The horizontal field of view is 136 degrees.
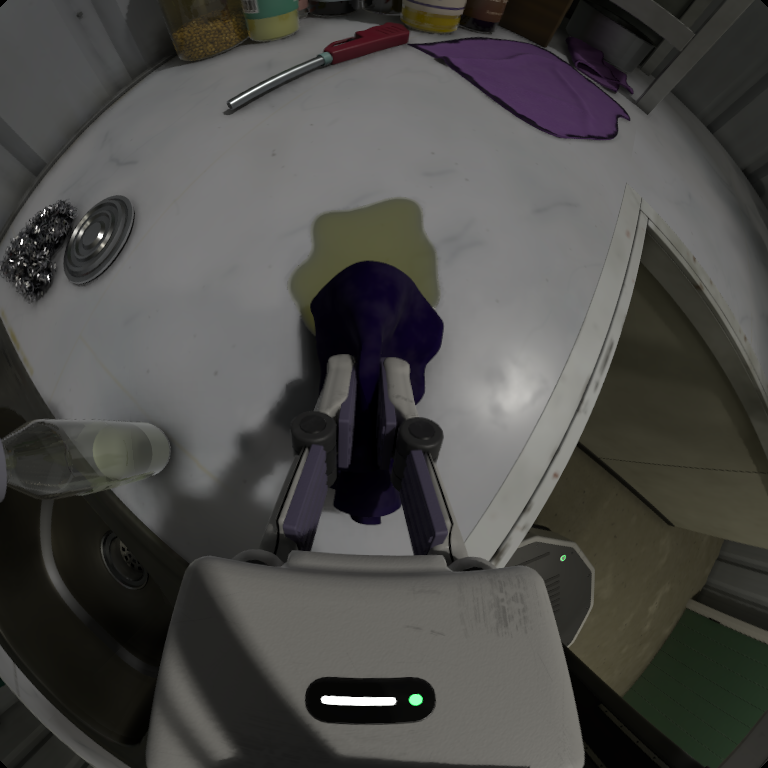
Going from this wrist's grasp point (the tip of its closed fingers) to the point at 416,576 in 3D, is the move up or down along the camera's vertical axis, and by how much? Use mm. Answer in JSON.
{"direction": "down", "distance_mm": 29}

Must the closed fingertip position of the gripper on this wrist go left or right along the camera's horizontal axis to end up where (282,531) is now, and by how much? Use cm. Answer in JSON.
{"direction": "left", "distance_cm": 1.8}

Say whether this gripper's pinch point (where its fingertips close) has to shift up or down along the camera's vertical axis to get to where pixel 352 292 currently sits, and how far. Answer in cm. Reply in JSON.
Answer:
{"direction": "up", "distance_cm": 4.6}

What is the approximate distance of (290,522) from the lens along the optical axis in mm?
71

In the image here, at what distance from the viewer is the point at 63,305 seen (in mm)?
170

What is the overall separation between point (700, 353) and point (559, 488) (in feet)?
2.618

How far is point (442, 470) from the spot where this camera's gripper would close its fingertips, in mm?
77

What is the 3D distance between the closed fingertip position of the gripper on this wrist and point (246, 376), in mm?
86

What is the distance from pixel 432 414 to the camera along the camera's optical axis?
0.186 meters

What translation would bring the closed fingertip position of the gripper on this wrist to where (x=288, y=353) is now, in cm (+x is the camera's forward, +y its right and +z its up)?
(4.7, -4.8, 2.4)

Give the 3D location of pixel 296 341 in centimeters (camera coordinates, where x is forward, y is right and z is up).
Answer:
(18.4, -5.1, 2.5)

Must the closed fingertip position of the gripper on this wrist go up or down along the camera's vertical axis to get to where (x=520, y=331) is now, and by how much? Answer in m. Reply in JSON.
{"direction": "up", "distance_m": 0.040}

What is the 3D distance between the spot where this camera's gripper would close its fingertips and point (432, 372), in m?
0.065

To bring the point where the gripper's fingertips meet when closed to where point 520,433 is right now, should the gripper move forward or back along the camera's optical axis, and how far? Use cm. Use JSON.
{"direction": "forward", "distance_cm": 5.4}

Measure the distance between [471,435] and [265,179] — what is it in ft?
0.751

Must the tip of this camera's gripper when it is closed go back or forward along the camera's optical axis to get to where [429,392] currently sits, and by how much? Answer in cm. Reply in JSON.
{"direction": "forward", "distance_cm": 5.1}

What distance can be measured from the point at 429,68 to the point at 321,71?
115 mm

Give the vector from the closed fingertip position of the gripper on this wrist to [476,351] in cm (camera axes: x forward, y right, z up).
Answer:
(5.7, 6.4, 2.6)

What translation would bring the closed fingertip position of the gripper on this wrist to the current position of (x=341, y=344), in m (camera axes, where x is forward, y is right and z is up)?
(0.022, -0.014, 0.025)

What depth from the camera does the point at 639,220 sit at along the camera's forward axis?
0.226 metres
